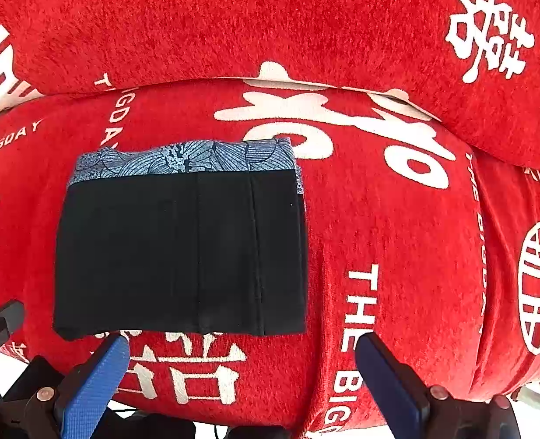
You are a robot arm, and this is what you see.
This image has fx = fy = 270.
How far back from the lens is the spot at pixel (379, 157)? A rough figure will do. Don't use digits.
fourteen inches
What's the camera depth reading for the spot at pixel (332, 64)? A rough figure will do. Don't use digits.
thirteen inches
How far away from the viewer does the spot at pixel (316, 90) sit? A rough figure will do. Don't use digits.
fifteen inches
